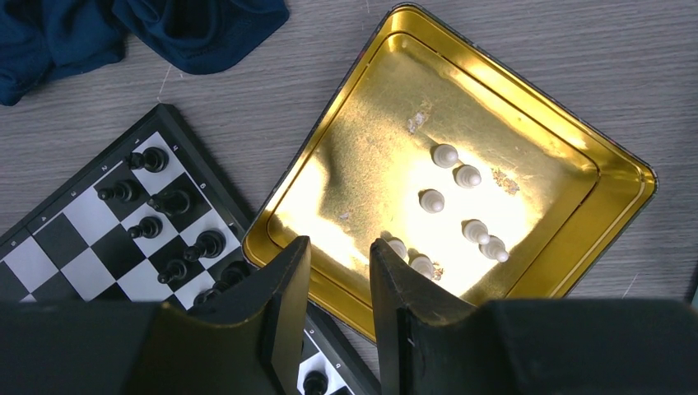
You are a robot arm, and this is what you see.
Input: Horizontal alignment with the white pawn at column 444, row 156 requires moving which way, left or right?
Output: Right.
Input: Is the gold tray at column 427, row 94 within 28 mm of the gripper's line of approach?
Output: Nope.
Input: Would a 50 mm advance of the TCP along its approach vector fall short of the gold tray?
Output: Yep.
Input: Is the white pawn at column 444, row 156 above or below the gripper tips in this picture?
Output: Above.
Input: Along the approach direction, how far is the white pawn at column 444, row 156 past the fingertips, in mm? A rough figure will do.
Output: Approximately 91 mm.
